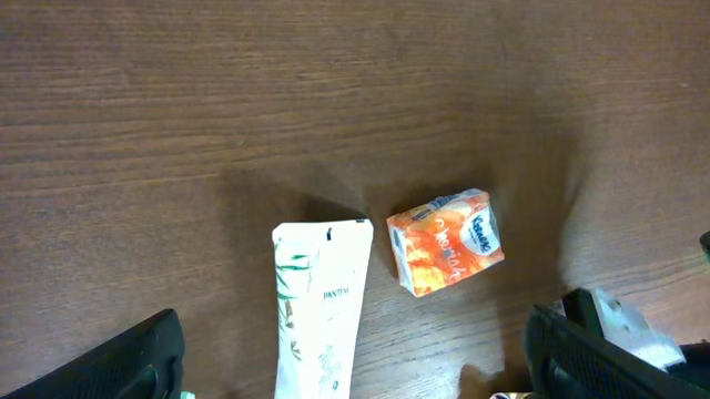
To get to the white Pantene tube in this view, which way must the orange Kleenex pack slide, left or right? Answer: Left.
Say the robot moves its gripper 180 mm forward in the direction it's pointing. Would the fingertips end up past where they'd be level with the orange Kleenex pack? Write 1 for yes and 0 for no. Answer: 1
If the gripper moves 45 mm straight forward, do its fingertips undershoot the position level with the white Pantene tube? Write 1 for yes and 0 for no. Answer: 1
